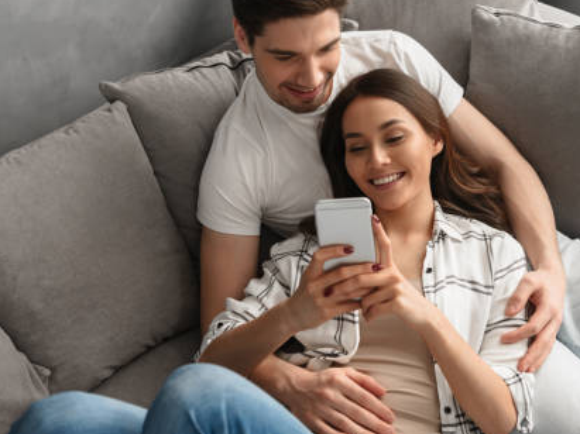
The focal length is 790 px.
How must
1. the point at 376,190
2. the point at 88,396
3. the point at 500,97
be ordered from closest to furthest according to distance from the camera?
the point at 88,396, the point at 376,190, the point at 500,97

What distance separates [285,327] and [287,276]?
184 millimetres

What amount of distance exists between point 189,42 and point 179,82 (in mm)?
344

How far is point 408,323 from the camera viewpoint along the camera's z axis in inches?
51.2

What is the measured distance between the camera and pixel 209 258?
1.57m

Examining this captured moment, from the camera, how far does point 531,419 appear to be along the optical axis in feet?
4.30

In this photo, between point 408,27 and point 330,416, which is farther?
point 408,27

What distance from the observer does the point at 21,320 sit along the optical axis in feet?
5.01

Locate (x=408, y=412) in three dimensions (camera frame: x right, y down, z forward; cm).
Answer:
(20, 34, 137)

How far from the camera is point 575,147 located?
1639 mm

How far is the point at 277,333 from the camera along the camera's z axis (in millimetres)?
1353

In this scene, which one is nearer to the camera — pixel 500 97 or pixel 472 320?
pixel 472 320

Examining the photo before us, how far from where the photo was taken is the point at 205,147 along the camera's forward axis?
1676 millimetres

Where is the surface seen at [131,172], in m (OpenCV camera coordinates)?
(-0.32, -0.09, 1.62)

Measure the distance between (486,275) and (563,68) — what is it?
1.67 ft

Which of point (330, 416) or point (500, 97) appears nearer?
point (330, 416)

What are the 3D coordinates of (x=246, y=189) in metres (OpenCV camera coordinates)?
(-0.09, -0.05, 1.56)

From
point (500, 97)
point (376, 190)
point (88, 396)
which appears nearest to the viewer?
point (88, 396)

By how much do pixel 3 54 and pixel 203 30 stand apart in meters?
0.51

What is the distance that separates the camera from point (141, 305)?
5.35 feet

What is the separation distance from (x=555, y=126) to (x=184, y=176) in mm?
787

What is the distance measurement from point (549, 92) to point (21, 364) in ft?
3.87

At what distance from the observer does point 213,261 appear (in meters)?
1.57
